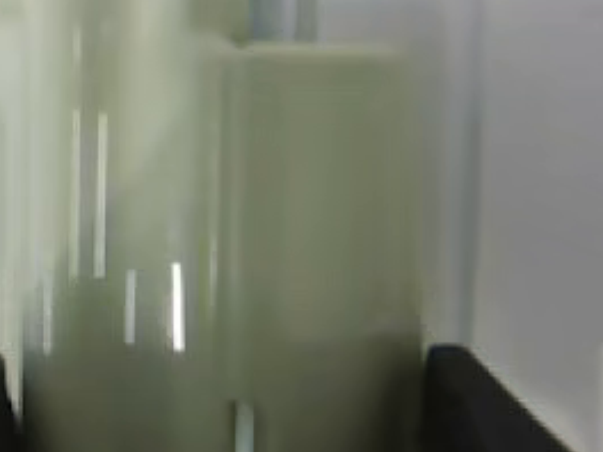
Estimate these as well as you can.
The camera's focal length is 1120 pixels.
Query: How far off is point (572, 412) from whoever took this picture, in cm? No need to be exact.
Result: The camera is 14 centimetres from point (572, 412).
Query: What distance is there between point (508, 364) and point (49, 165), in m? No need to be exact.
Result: Approximately 0.07 metres.
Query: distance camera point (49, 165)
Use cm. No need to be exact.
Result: It's roughly 10 centimetres from the lens.
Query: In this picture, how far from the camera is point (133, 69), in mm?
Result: That's 90 millimetres.
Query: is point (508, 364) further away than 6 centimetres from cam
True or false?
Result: True.
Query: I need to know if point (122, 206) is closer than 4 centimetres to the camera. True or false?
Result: False.
